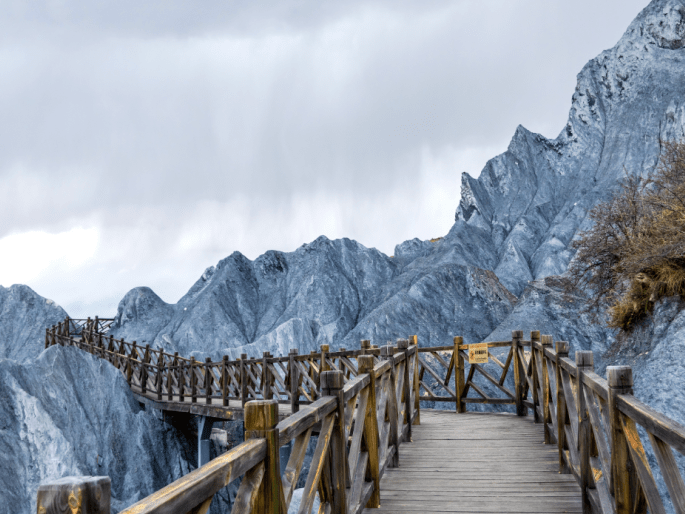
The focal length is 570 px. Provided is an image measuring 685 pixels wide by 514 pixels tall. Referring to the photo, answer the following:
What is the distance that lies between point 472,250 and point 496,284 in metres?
5.98

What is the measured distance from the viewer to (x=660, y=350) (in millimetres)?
9139

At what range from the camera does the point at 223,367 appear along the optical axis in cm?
1658

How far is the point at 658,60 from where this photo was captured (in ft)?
122

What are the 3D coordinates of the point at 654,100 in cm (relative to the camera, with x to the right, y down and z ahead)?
(1981, -989, 3600)

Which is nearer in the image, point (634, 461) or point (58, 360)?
point (634, 461)

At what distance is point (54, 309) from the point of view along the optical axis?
41172 mm

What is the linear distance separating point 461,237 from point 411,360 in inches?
1368

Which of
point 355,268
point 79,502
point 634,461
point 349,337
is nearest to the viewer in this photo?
point 79,502

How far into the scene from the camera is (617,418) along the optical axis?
11.0 ft

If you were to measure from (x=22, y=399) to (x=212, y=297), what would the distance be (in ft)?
75.3

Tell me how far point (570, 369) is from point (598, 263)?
916 cm

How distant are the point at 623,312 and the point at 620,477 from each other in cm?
872

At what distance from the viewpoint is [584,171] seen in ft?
132

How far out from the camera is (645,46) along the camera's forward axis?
38.3 m

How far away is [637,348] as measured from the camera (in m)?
10.4

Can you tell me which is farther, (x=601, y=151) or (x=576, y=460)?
(x=601, y=151)

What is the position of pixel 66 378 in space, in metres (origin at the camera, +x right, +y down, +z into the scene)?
(-9.90, 4.38, 20.45)

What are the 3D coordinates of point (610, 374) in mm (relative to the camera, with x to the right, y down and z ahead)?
(1601, 704, 3340)

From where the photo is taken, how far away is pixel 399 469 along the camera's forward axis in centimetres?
648

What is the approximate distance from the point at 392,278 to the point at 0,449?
28.6m

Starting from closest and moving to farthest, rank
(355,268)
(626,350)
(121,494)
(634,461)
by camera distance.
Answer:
(634,461) < (626,350) < (121,494) < (355,268)

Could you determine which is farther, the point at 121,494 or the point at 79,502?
the point at 121,494
